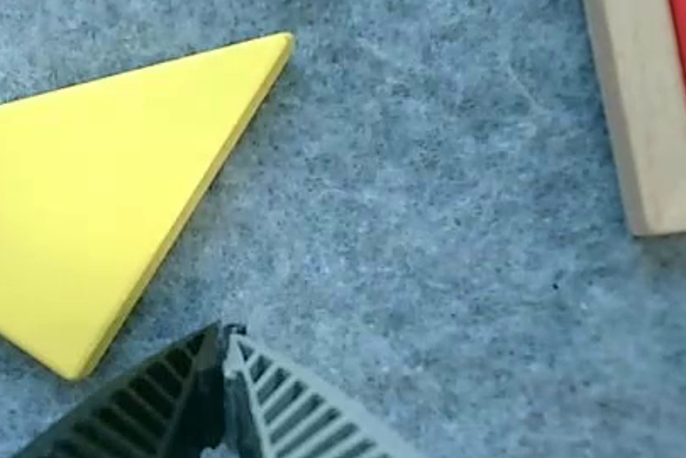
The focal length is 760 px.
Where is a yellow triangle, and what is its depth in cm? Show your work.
Location: (38, 207)
Edge pixels: (30, 99), (96, 358)
Span in the image = √((96 − 30)² + (358 − 99)²) = 267 px
Physical span ≈ 4.4 cm
Distance from the camera = focal length × physical span / span in the image = 760 × 4.4 / 267 = 12.5 cm
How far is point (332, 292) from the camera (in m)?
0.13
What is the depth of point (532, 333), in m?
0.12
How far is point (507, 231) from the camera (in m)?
0.12
